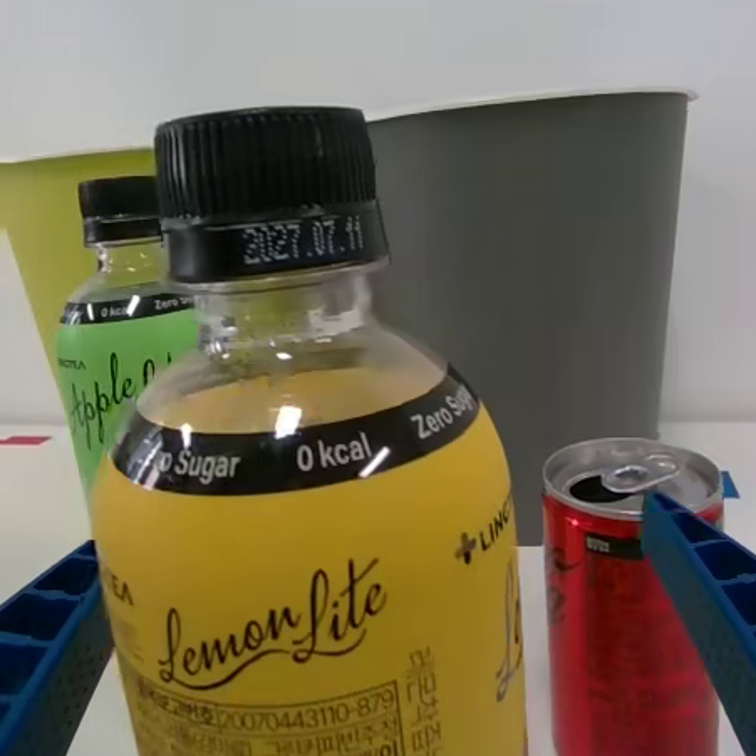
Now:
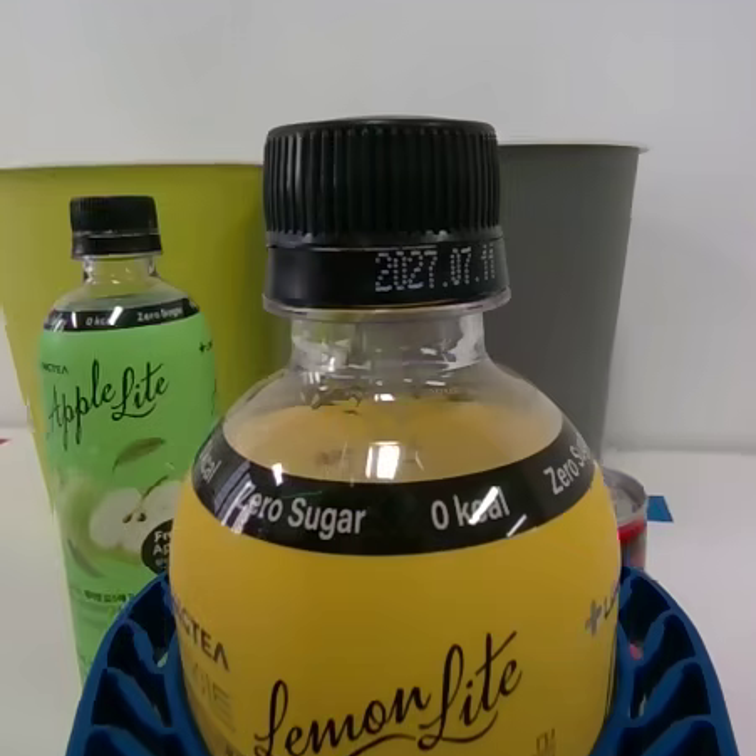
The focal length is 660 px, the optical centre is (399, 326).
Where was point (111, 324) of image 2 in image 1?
[128, 314]
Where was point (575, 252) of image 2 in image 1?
[624, 212]
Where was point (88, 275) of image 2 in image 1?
[102, 263]
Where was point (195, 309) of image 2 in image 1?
hidden
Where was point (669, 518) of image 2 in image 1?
[736, 494]
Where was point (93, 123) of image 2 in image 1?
[113, 111]
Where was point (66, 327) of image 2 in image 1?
[82, 320]
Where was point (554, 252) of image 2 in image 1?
[600, 213]
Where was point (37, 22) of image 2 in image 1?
[52, 11]
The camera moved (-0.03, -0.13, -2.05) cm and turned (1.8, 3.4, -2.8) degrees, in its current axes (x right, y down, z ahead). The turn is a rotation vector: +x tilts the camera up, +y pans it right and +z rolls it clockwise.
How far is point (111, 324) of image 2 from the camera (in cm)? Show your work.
Same point in image 1: (128, 314)
Lens distortion: small
Corrected for the turn = (128, 314) rotated by (-1.8, -3.4, 2.8) degrees = (82, 320)
Shift in x = 82 - 111 = -29 px
Pixels from centre = 82 - 399 = -317 px
Depth = (focal length * move right - pixels from centre * move ahead) / shift = (660 * (-0.03) - (-317) * (-2.05)) / (-29) = (-19.8 - 649.85) / (-29) = -669.65 / (-29) = 23.1 cm
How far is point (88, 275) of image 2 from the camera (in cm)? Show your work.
Same point in image 1: (102, 263)
Lens distortion: small
Corrected for the turn = (102, 263) rotated by (-1.8, -3.4, 2.8) degrees = (58, 267)
Shift in x = 58 - 88 = -30 px
Pixels from centre = 58 - 399 = -341 px
Depth = (focal length * move right - pixels from centre * move ahead) / shift = (660 * (-0.03) - (-341) * (-2.05)) / (-30) = (-19.8 - 699.05) / (-30) = -718.85 / (-30) = 24.0 cm
